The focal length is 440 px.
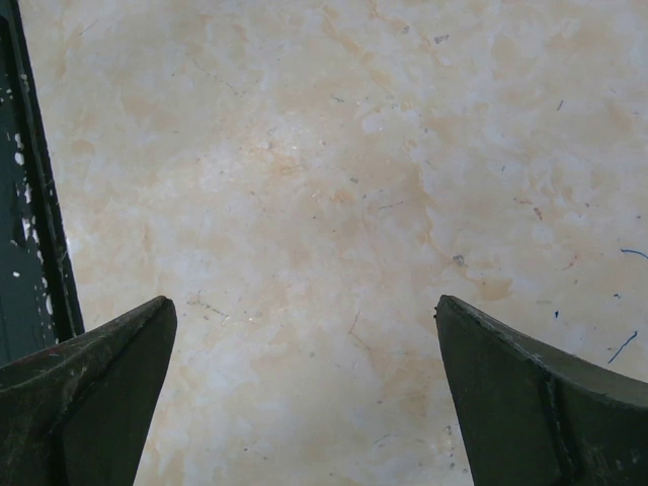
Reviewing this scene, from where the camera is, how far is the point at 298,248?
0.296m

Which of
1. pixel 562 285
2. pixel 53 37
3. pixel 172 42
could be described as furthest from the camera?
pixel 53 37

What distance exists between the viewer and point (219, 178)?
1.036 feet

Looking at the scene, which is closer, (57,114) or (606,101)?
(606,101)

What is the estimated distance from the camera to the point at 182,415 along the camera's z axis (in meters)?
0.290

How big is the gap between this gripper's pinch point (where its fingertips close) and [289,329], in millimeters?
145

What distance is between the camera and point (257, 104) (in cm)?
32.1

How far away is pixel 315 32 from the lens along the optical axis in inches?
12.71

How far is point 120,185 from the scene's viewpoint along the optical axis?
1.082ft

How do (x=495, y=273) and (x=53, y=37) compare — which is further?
(x=53, y=37)

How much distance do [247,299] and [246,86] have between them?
0.157 meters

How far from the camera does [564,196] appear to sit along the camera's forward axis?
10.70 inches

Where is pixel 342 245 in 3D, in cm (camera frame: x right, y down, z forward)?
(1.2, 0.2, 29.1)

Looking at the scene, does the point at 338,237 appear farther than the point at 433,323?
Yes

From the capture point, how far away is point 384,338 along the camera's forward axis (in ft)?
0.906

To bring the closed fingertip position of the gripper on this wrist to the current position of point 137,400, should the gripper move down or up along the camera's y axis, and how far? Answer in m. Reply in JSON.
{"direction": "down", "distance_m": 0.020}

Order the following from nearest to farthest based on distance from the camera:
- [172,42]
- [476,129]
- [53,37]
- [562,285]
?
[562,285]
[476,129]
[172,42]
[53,37]

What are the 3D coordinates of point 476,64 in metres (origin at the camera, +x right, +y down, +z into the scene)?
(0.103, -0.121, 0.296)

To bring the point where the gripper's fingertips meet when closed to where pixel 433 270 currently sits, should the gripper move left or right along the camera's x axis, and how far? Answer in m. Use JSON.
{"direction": "right", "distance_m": 0.076}

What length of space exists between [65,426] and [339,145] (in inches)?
9.94

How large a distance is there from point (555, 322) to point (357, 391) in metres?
0.126

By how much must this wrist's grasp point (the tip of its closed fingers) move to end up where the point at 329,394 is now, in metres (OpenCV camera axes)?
(0.010, 0.074, 0.127)

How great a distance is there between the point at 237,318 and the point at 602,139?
261 millimetres

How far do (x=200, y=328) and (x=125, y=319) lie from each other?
0.190 meters

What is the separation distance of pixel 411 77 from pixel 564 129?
0.342 feet

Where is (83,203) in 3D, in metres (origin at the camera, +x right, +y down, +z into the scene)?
(-0.185, -0.031, 0.333)

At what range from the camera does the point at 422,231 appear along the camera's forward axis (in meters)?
0.284
